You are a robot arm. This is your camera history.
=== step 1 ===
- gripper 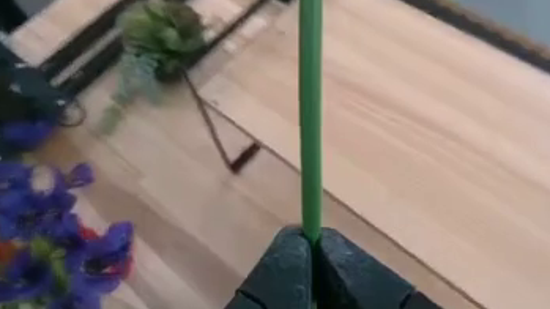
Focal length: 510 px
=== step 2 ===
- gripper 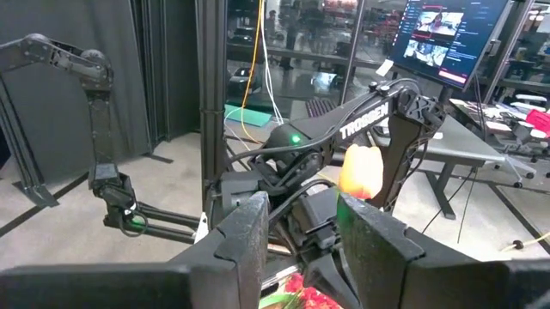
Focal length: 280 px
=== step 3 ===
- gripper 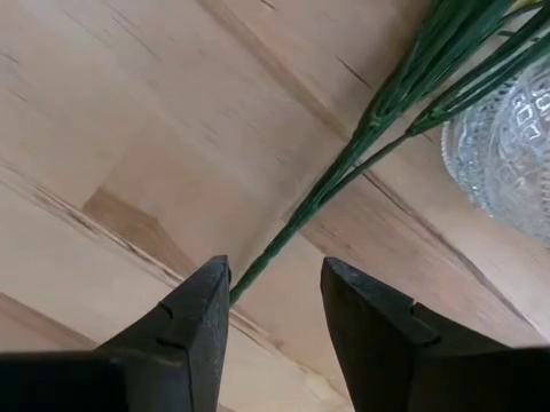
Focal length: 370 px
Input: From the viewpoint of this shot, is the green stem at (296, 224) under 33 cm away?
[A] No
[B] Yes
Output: [B]
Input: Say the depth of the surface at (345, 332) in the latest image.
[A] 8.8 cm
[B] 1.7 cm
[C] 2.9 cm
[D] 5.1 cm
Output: [A]
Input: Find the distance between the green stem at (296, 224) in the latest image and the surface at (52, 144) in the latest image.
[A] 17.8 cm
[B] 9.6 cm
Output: [B]
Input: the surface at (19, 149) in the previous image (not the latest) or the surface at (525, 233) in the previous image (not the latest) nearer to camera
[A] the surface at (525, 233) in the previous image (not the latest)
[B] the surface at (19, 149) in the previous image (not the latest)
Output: [B]
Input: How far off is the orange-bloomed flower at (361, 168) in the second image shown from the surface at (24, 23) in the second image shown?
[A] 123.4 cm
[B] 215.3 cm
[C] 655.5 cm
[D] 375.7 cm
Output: [B]
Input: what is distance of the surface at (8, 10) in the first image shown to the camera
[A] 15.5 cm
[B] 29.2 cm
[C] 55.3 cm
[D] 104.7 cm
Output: [D]
